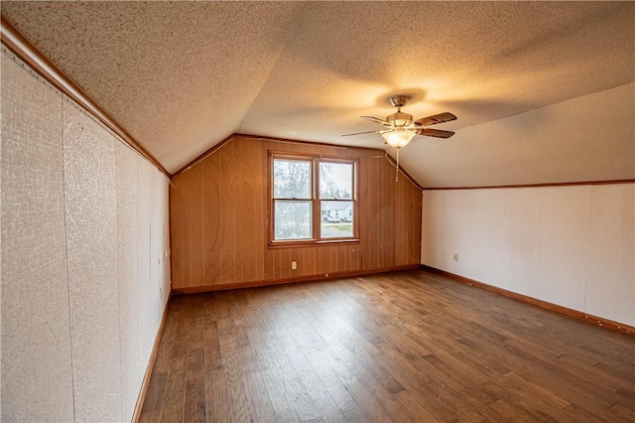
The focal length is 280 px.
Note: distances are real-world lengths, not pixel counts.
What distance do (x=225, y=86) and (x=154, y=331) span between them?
209 centimetres

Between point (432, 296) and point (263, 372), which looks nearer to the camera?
point (263, 372)

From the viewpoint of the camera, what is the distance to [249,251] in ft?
13.8

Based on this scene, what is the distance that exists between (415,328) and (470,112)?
2319 mm

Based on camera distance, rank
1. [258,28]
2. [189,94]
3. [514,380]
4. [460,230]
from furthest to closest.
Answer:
[460,230] > [514,380] > [189,94] > [258,28]

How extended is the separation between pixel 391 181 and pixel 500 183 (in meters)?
1.72

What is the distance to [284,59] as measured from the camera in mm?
1857

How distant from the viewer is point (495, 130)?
3295 millimetres

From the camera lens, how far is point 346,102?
8.84 feet

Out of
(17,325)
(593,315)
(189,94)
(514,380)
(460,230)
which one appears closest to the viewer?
(17,325)

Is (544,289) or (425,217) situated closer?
(544,289)

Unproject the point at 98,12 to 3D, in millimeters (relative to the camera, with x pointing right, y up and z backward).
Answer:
(-487, 443, -628)

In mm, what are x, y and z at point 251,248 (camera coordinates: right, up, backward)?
(-984, -555, -4203)

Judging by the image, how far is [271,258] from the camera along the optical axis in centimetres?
433

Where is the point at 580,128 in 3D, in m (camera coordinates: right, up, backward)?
(2.52, 0.79, -2.70)

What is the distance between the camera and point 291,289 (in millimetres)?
4188

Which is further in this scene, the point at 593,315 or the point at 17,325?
the point at 593,315

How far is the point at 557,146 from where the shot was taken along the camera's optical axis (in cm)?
305

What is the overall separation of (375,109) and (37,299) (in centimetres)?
285

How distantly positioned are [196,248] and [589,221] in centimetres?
488

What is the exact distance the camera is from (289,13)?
49.1 inches

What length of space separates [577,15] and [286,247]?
3.84 metres

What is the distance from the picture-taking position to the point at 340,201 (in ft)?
16.0
